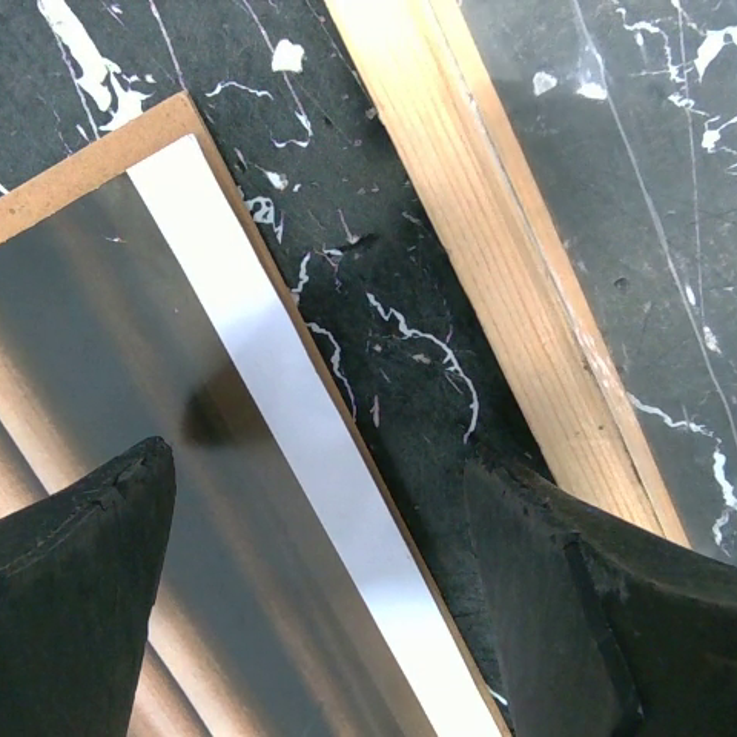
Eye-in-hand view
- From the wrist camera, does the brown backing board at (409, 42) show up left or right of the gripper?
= right
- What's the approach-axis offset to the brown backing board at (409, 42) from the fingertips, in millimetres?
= 43
